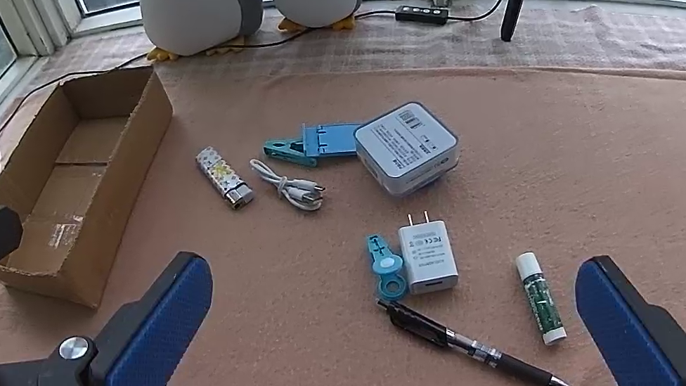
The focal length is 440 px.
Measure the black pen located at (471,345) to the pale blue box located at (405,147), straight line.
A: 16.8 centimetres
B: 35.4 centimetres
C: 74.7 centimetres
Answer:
A
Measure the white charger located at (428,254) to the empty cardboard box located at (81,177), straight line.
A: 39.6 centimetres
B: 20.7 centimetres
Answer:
A
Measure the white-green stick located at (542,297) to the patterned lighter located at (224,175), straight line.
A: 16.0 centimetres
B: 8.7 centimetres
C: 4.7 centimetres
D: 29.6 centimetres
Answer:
D
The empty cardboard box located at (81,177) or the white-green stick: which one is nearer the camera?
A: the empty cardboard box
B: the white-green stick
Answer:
B
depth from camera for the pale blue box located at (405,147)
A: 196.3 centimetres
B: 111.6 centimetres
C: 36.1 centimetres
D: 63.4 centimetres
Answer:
C
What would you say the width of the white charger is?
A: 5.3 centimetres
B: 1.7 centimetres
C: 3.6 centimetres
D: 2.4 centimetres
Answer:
C
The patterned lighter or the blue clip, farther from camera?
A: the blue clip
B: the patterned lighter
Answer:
B
